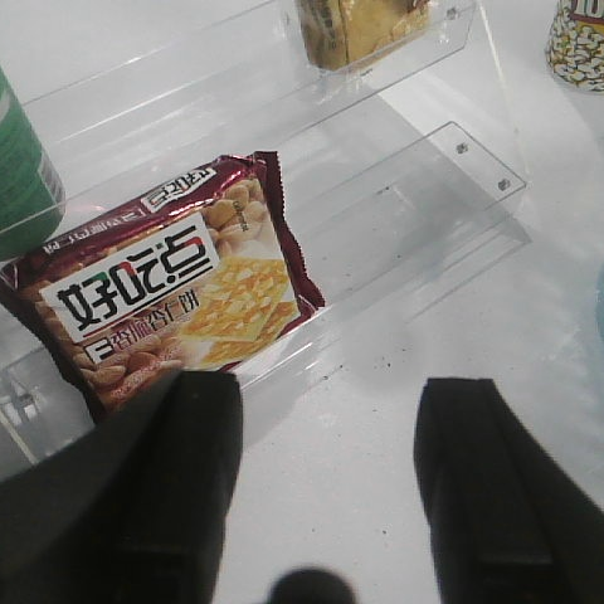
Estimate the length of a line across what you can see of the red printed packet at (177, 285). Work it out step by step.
Physical size ~ 13.3 cm
Opposite edges: (49, 349), (288, 230)
Size in pixels = sqrt((288 - 49)**2 + (349 - 230)**2) = 267 px
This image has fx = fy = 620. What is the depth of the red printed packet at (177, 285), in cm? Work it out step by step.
Depth = focal length * physical size / size in pixels = 620 * 13.3 / 267 = 30.9 cm
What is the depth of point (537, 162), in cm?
48.6
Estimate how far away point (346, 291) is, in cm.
42.1
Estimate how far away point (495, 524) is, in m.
0.077
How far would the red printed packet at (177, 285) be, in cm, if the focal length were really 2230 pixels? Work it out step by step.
Depth = focal length * physical size / size in pixels = 2230 * 13.3 / 267 = 111.1 cm
